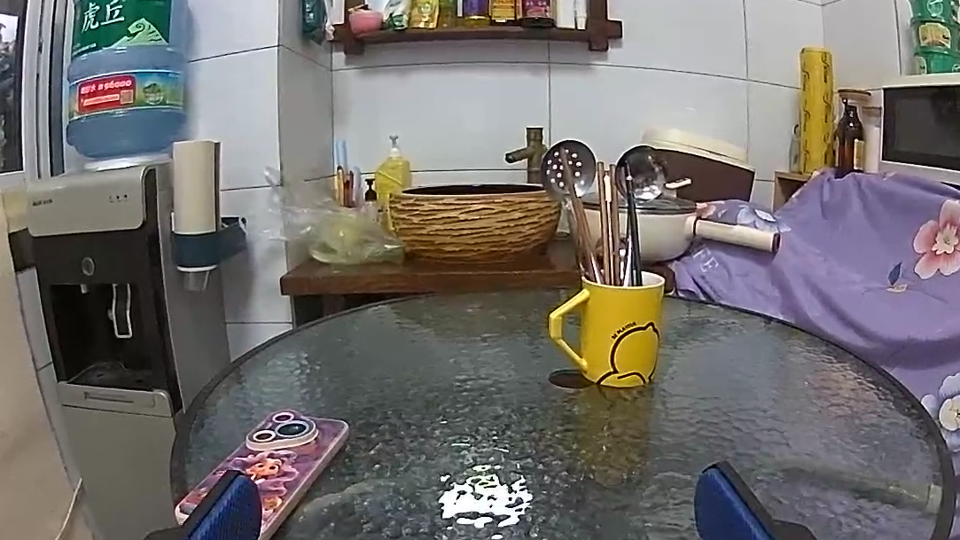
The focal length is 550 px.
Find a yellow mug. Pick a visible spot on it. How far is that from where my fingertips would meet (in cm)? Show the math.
Where the fingertips would meet: at (478, 456), depth ≈ 13.1 cm
Yellow mug: at (620, 319), depth ≈ 50.9 cm
Forward = object depth - fingertip depth = 50.9 - 13.1 = 37.8 cm
Right of the fingertips ≈ 13.5 cm
Down from the fingertips ≈ -3.0 cm
Straight-line distance = √(forward² + right² + down²) = √(37.8² + 13.5² + (-3.0)²) = 40.3 cm
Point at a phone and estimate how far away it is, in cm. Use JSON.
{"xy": [285, 451], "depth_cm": 39.5}
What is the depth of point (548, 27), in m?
1.236
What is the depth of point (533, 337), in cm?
68.9
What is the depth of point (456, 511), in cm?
34.9
